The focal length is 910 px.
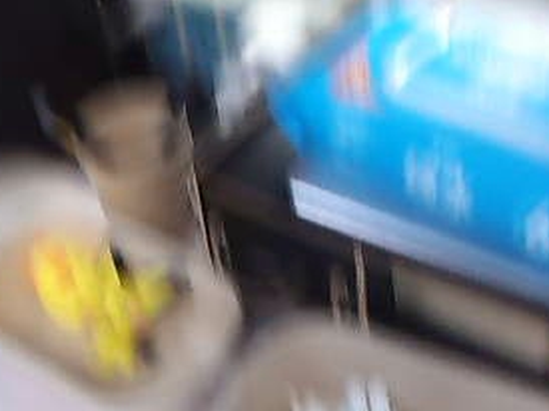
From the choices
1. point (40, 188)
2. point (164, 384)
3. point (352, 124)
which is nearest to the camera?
point (352, 124)

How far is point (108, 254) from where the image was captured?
58.2 centimetres

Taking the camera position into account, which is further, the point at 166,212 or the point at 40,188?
the point at 40,188

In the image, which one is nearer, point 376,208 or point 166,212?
point 376,208

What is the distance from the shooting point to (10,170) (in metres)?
0.72

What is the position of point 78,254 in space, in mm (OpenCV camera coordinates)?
(-128, 32, 585)

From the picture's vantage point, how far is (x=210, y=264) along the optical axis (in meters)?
0.55

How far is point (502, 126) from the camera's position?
1.414ft

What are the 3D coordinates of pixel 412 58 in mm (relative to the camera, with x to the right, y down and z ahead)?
(71, -76, 478)

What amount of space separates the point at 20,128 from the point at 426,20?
29.0cm

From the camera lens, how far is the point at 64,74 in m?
0.59

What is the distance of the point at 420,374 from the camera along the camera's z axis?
484mm

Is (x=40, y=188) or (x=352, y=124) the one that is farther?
(x=40, y=188)

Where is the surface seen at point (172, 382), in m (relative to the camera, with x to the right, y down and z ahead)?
(-0.061, 0.106, 0.539)

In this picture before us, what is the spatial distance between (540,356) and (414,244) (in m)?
0.09

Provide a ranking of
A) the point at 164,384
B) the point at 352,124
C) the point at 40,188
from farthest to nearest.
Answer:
the point at 40,188 > the point at 164,384 > the point at 352,124

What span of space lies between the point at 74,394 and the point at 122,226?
0.13 metres

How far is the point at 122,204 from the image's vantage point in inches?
22.74

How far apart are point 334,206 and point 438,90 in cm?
7.7

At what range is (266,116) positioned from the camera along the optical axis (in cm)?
54.0

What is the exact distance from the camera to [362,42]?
0.50 m

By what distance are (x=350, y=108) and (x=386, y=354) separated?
132 millimetres

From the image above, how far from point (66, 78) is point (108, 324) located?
16.9cm
